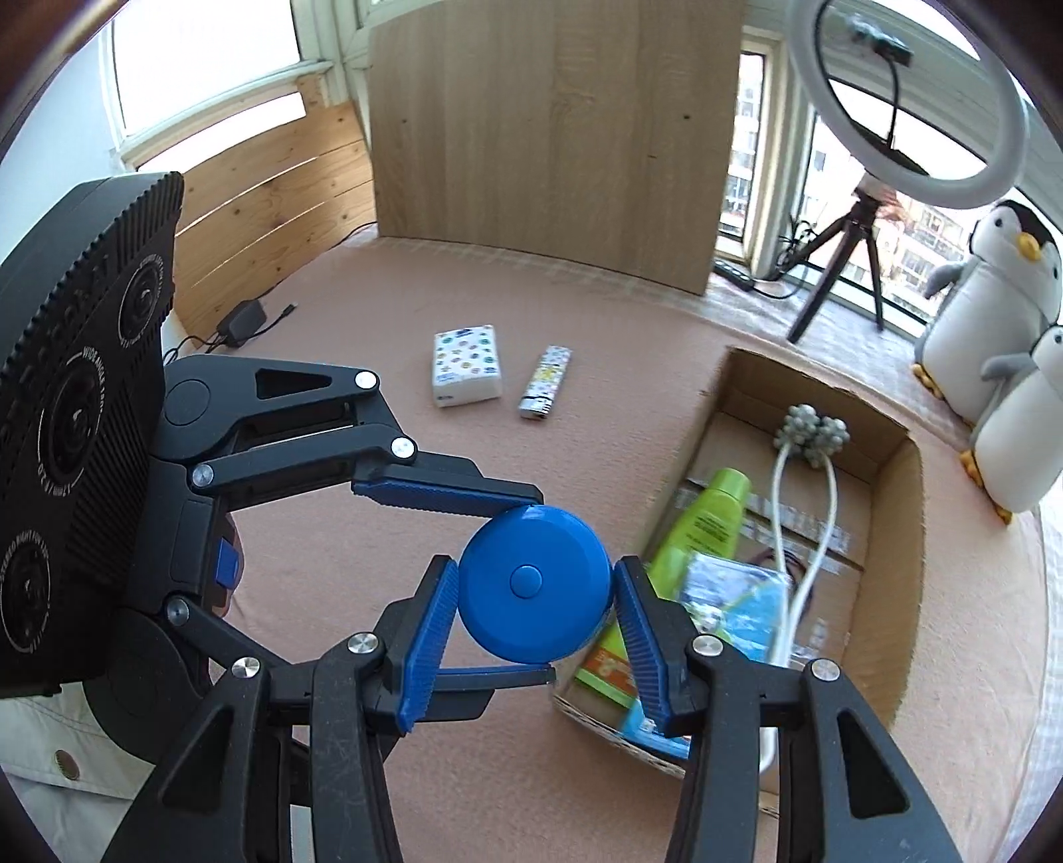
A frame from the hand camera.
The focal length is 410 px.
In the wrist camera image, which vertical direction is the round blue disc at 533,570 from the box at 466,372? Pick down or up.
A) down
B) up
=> A
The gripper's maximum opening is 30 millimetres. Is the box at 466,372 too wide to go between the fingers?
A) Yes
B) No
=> A
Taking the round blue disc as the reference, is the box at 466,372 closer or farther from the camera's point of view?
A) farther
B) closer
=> A
